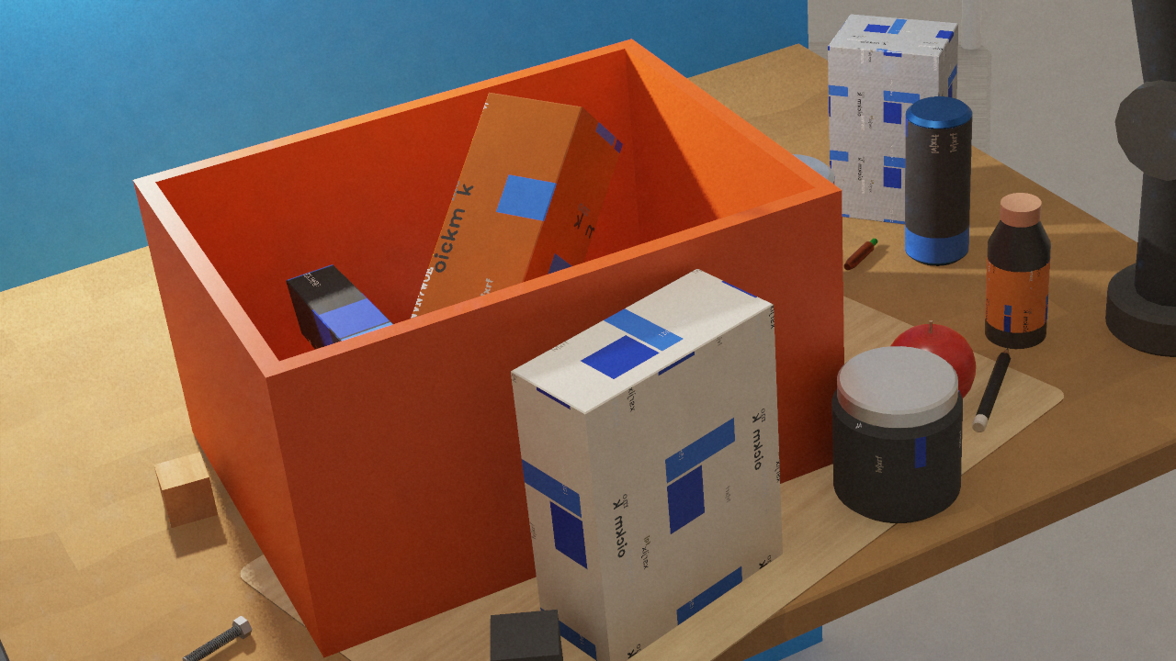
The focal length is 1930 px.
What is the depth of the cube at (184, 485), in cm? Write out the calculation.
True size: about 4.7 cm
Endpoints: (177, 458), (194, 521)
Size in pixels = sqrt((194 - 177)^2 + (521 - 458)^2) = 65 px
Depth = focal length * true size / size in pixels = 1930 * 4.7 / 65 = 139.6 cm
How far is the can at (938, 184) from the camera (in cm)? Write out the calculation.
True size: about 14.1 cm
Endpoints: (938, 96), (938, 265)
Size in pixels = 265 - 96 = 169 px
Depth = focal length * true size / size in pixels = 1930 * 14.1 / 169 = 161.0 cm
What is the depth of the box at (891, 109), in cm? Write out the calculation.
True size: about 17.5 cm
Endpoints: (889, 222), (893, 17)
Size in pixels = sqrt((893 - 889)^2 + (222 - 17)^2) = 205 px
Depth = focal length * true size / size in pixels = 1930 * 17.5 / 205 = 164.8 cm
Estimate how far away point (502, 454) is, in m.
1.25
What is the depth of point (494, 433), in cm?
123.4
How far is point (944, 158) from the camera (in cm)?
154.8
